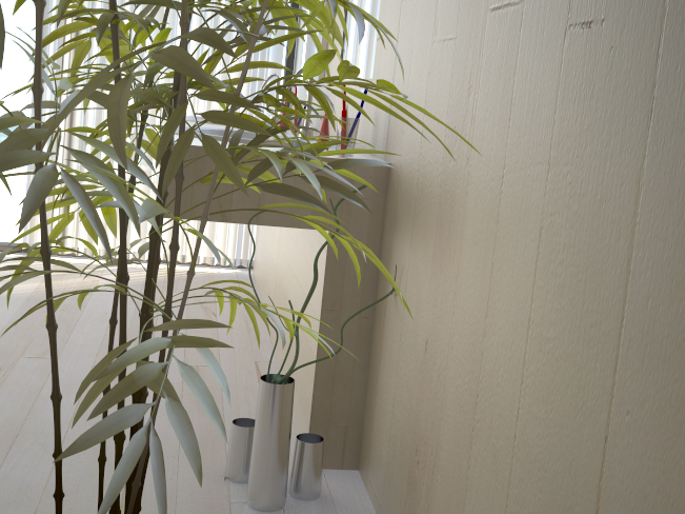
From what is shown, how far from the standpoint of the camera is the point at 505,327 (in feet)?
4.50

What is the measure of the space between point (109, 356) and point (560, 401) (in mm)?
544

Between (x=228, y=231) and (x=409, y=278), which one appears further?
(x=228, y=231)

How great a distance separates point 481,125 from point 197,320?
0.74m

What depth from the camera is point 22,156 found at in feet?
2.83

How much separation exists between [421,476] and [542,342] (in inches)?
24.9

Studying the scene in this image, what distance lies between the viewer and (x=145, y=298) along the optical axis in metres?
1.09

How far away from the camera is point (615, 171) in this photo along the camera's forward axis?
1.05 metres

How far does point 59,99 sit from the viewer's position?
446cm

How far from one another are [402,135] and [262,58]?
2615 mm

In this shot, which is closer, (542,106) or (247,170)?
(247,170)

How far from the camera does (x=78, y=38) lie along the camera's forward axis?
3.51 feet

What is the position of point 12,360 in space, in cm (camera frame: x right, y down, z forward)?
(-104, 33, 296)

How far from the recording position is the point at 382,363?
2177 mm

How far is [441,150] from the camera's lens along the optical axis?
5.87 ft

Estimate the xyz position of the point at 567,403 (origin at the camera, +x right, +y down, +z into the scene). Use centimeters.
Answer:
(27, 18, 114)

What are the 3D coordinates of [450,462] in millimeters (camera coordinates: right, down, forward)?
(183, 346, 1595)

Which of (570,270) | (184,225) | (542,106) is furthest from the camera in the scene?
(184,225)

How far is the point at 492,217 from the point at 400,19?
0.95m

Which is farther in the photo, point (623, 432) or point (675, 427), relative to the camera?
point (623, 432)

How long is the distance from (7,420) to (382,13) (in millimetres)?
1463

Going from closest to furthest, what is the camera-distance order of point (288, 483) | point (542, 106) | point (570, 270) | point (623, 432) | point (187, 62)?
point (187, 62) < point (623, 432) < point (570, 270) < point (542, 106) < point (288, 483)

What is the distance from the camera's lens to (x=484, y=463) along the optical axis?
1424mm
